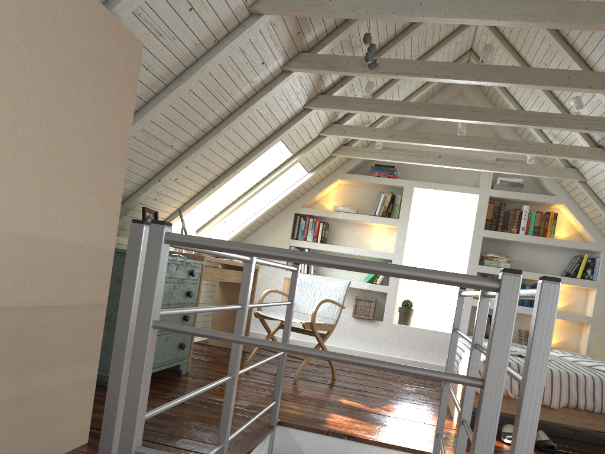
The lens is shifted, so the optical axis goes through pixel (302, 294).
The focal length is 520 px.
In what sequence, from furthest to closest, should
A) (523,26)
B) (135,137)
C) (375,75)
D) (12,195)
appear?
(375,75)
(135,137)
(523,26)
(12,195)

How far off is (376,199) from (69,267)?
12.3 feet

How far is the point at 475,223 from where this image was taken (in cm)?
487

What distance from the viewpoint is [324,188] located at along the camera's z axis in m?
5.16

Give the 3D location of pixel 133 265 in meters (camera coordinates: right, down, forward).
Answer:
(-0.35, -0.06, 1.07)

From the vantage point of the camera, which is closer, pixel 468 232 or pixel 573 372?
pixel 573 372

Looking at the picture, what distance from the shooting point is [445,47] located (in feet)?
12.9

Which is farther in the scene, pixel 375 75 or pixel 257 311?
pixel 257 311

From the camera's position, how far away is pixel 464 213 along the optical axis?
203 inches

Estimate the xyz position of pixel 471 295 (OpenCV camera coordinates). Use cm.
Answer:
(64, 0, 196)

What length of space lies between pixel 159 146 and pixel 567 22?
197 cm

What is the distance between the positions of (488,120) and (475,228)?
180 cm

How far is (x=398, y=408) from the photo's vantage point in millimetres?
3436

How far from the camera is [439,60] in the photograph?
13.8 feet

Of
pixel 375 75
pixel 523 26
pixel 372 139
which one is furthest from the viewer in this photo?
pixel 372 139

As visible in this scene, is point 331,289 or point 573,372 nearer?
point 573,372

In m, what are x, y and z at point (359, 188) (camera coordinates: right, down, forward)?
(0.58, -1.08, 5.29)

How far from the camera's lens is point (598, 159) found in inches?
143

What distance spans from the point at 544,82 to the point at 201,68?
167 cm

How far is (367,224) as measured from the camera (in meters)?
5.27

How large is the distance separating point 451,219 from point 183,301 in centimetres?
313

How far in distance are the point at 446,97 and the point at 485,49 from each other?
2427 millimetres

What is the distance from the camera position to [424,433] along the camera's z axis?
2.90 metres
